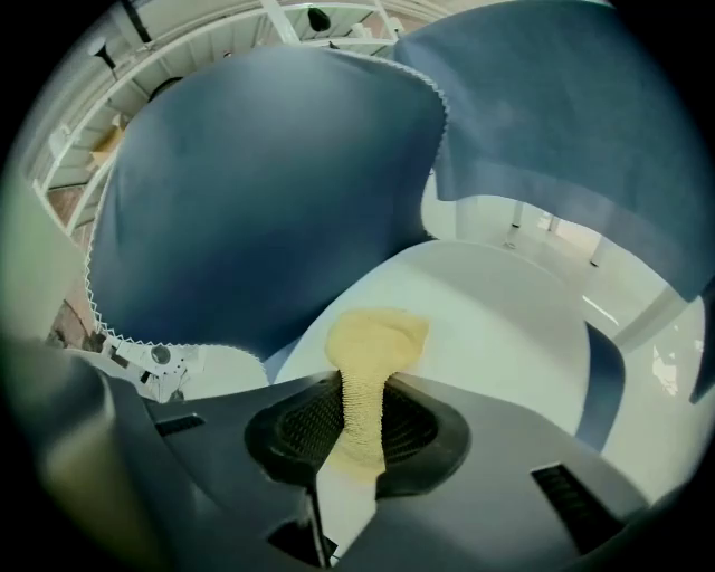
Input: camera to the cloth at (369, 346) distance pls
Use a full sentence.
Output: Relative to the camera, the cloth at (369, 346) sits at a depth of 10.4 cm.
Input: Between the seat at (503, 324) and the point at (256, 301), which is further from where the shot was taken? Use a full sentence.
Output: Between the point at (256, 301) and the seat at (503, 324), the more distant from the lens is the point at (256, 301).
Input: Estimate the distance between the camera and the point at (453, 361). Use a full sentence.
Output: The camera sees the point at (453, 361) at a depth of 14.1 cm.
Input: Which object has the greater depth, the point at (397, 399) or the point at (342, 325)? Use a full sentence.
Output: Of the point at (397, 399) and the point at (342, 325), the one farther from the camera is the point at (342, 325).
